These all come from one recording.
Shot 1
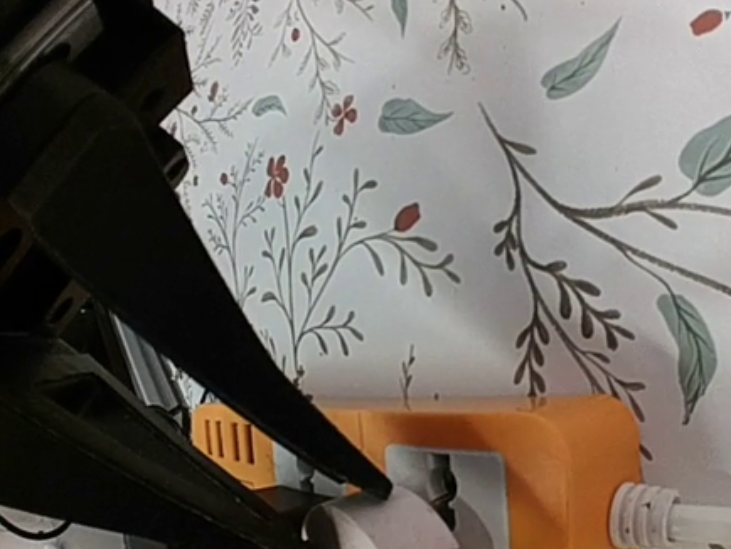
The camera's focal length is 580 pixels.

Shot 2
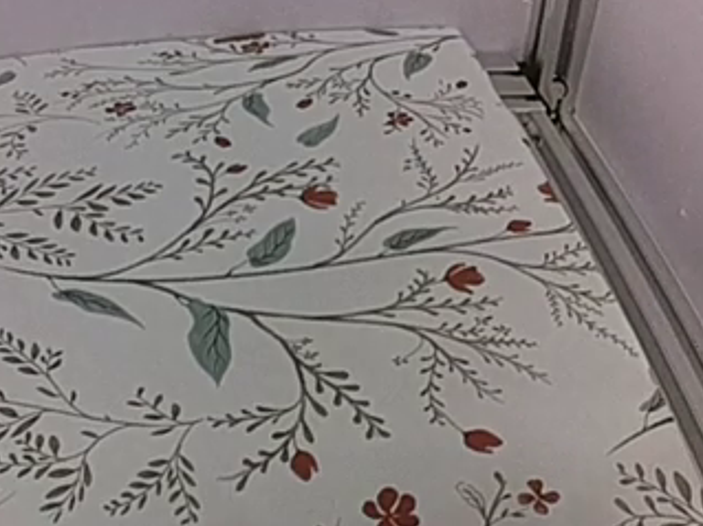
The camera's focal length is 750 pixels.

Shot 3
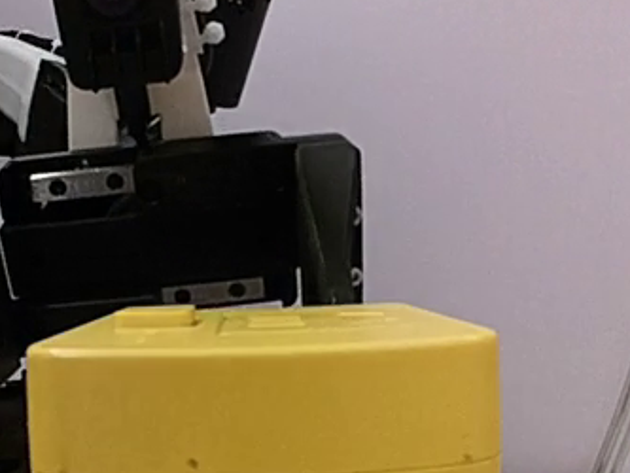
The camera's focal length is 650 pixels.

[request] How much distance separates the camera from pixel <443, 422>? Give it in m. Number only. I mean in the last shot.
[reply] 0.07
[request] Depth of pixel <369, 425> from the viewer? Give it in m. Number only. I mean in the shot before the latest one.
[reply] 0.24
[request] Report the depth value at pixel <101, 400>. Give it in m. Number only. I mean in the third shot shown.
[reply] 0.07
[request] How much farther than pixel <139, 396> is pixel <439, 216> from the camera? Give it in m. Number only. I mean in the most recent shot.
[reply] 0.68
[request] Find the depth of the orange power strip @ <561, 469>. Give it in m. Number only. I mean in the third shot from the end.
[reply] 0.09
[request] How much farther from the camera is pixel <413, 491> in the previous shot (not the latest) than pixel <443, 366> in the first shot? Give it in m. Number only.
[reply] 0.06
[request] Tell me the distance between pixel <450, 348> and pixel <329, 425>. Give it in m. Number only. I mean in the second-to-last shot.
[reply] 0.05
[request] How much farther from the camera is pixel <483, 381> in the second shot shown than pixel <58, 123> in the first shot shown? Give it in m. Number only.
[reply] 0.18
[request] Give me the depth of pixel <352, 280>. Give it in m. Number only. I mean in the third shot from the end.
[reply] 0.19
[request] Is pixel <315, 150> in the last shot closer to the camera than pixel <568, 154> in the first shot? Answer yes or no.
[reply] no
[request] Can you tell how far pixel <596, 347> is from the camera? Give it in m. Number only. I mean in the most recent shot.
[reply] 0.82
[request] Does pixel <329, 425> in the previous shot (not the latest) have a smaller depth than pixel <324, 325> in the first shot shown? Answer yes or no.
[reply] no
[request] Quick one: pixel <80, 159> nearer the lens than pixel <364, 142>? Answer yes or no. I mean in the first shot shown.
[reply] yes
